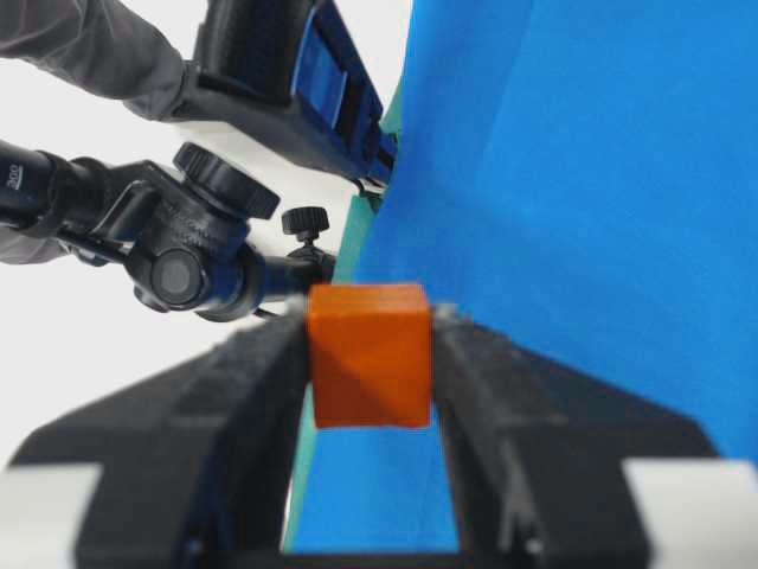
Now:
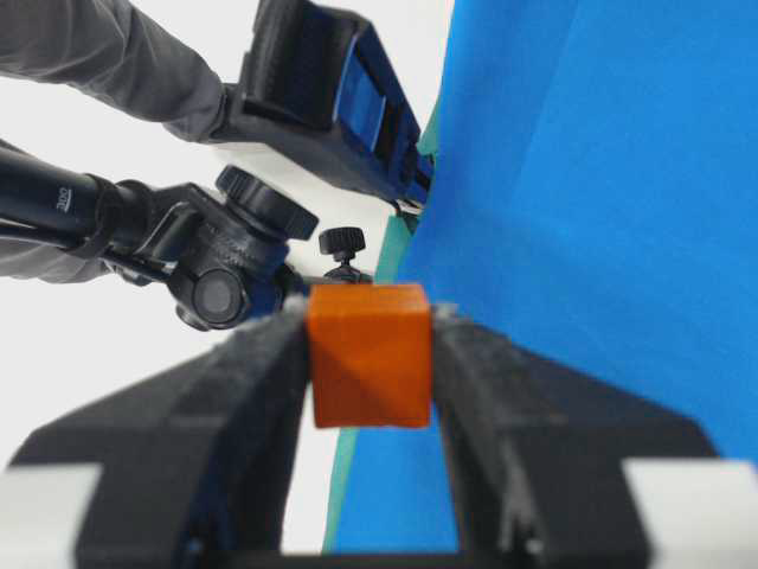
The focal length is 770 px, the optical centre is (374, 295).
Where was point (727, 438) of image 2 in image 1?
hidden
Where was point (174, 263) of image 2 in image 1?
[131, 243]
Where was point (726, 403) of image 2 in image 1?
[685, 382]
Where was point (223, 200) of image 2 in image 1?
[181, 179]
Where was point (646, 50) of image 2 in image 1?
[608, 32]
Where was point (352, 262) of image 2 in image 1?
[315, 242]
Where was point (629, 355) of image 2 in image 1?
[590, 335]
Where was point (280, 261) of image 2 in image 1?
[241, 241]
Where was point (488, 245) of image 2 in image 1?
[452, 227]
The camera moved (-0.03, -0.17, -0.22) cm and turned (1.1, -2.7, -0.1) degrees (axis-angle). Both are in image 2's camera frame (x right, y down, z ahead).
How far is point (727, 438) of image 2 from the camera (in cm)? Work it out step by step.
Same point in image 1: hidden, so can't triangulate
Depth ≈ 38.8 cm
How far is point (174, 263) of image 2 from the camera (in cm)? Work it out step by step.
Same point in image 1: (131, 243)
Lens distortion: small
With the camera's turn undone = (131, 243) rotated by (-1.1, 2.7, 0.1) degrees = (171, 258)
Shift in y = 258 - 263 = -5 px, too small to triangulate
Depth ≈ 30.9 cm
